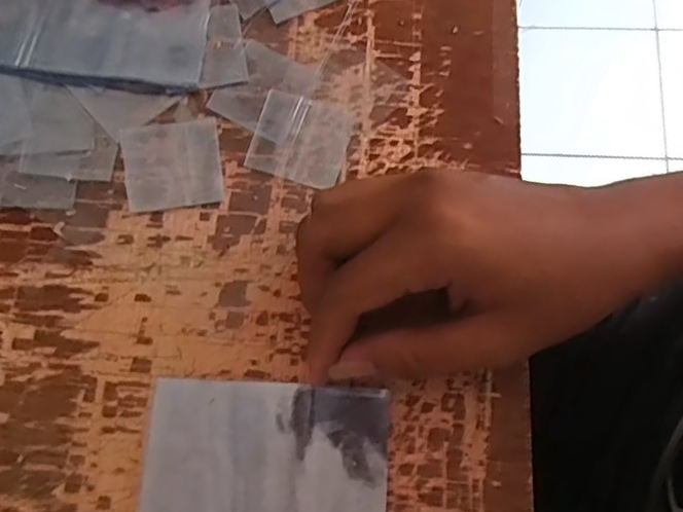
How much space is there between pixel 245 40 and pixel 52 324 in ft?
0.57

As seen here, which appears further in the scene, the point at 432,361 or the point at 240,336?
the point at 240,336

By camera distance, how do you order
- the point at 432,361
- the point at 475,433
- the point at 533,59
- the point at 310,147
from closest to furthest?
the point at 432,361 < the point at 475,433 < the point at 310,147 < the point at 533,59

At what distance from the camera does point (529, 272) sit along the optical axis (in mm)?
228

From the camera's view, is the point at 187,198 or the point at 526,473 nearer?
the point at 526,473

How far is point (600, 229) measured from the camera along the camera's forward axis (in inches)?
9.49

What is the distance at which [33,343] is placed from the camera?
284 millimetres

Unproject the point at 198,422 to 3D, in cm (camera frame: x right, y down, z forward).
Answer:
(-6.4, 7.4, 27.1)

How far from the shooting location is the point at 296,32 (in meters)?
0.33

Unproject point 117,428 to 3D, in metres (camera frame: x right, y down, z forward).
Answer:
(-0.101, 0.078, 0.274)

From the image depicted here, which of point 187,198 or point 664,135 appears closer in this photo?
point 187,198

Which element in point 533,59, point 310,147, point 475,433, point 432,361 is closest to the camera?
point 432,361

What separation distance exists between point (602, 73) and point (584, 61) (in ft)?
0.18

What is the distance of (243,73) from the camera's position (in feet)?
1.04

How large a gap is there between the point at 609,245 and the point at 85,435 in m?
0.24

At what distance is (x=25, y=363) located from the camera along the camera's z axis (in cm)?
28.1

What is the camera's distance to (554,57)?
141.3 cm

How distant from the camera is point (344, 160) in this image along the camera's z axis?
1.010ft

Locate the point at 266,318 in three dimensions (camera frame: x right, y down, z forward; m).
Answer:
(-0.035, 0.029, 0.287)

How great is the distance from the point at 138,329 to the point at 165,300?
0.02 m

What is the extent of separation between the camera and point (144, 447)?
0.892ft

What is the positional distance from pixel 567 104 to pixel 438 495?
1427mm

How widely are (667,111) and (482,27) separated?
1383mm
